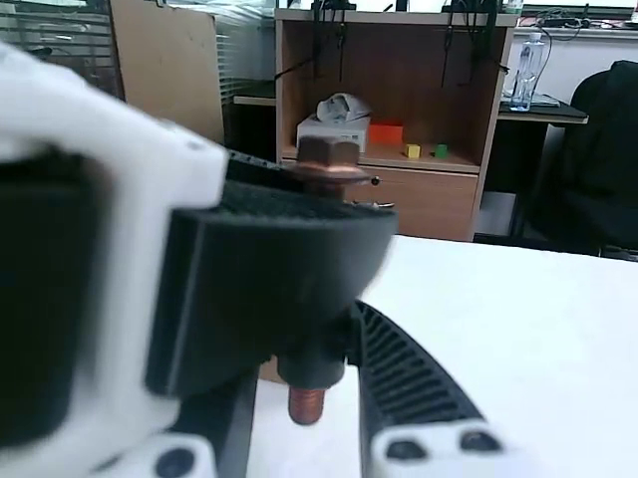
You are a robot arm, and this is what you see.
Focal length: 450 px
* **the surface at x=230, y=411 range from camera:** 3 in
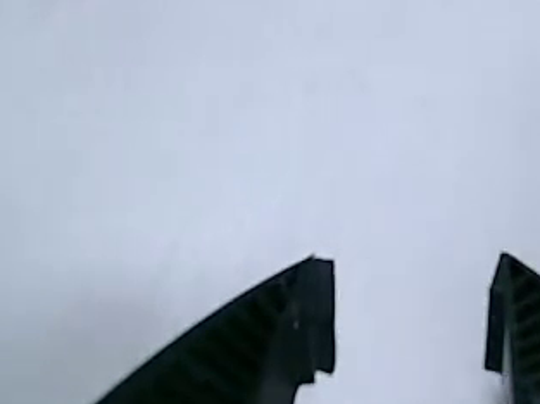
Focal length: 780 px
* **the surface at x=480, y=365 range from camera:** 8 in
